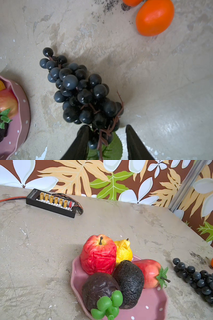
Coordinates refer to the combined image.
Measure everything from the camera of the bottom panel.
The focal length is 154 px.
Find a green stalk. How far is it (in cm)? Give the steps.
Pixel: (104, 303)
Edges: (99, 319), (119, 290)
Span in pixels = √((119 − 99)² + (319 − 290)²) = 35 px
Real span ≈ 4.7 cm
Depth = focal length × real span ÷ span in pixels = 154 × 4.7 ÷ 35 = 20.7 cm
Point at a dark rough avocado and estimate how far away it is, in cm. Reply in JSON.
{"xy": [129, 284], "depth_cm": 25.1}
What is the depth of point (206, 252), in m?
0.559
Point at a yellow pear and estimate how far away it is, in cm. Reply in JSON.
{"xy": [124, 250], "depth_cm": 31.6}
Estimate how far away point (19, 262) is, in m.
0.289
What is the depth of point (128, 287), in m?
0.249
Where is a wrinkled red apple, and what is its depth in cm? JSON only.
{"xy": [97, 256], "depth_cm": 26.2}
